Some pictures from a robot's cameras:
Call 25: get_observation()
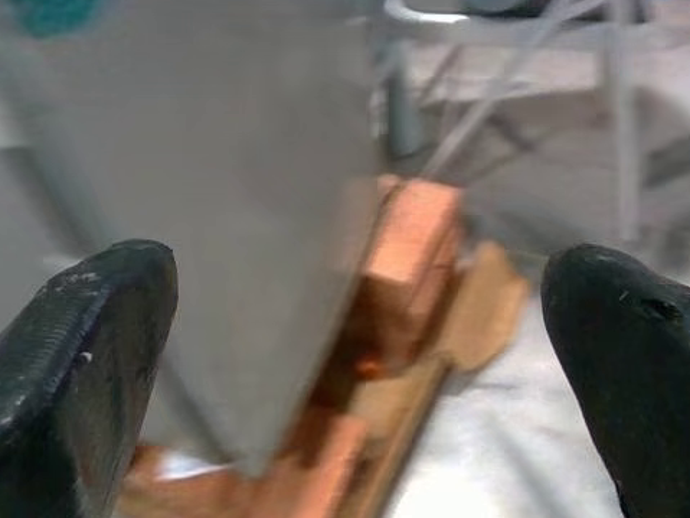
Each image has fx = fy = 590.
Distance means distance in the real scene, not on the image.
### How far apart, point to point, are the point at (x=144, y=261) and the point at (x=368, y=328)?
835 millimetres.

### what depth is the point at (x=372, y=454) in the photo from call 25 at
816 millimetres.

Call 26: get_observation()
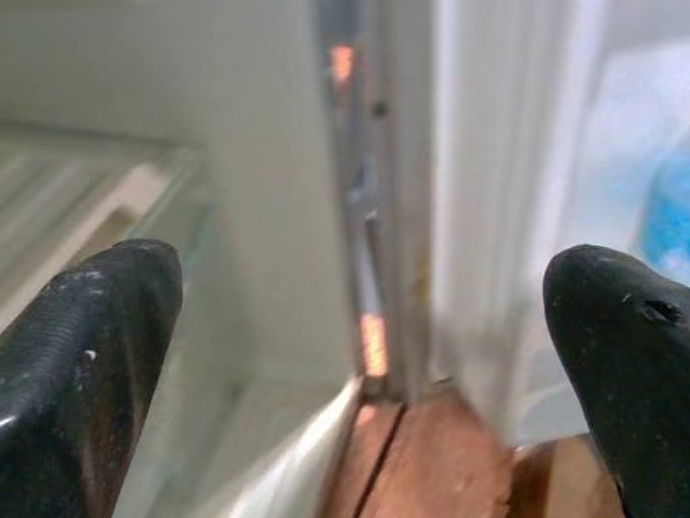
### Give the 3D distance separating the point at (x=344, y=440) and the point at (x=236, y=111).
260 millimetres.

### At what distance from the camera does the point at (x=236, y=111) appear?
311 millimetres.

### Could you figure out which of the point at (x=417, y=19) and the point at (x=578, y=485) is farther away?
The point at (x=578, y=485).

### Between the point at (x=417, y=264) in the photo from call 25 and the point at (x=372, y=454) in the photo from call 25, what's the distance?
267 millimetres.

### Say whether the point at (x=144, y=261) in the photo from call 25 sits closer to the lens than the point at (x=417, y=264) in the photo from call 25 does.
Yes.

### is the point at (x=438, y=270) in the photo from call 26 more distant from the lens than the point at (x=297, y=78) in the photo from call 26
Yes.

